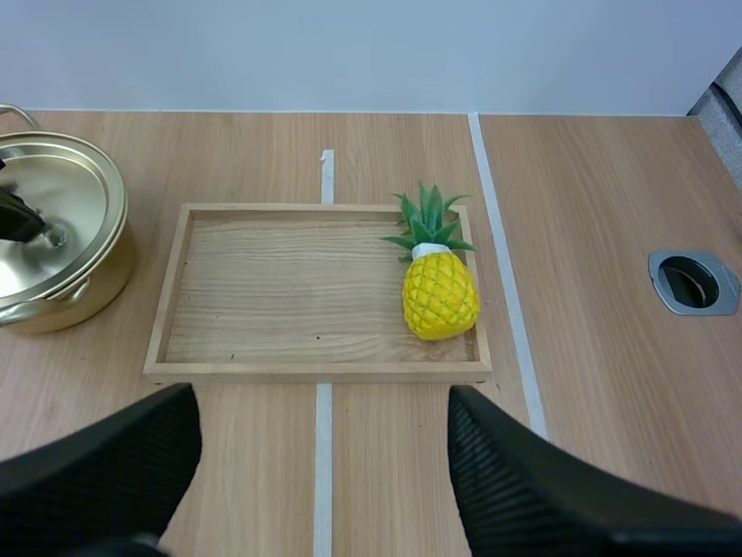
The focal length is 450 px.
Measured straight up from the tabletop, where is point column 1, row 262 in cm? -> about 7.2 cm
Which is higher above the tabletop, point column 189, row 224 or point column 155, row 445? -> point column 155, row 445
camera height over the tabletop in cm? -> about 35.1 cm
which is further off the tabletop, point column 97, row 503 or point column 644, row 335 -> point column 97, row 503
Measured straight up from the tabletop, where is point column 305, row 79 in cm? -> about 4.1 cm
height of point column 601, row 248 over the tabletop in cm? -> about 0.0 cm
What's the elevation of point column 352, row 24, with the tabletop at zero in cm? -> about 10.1 cm
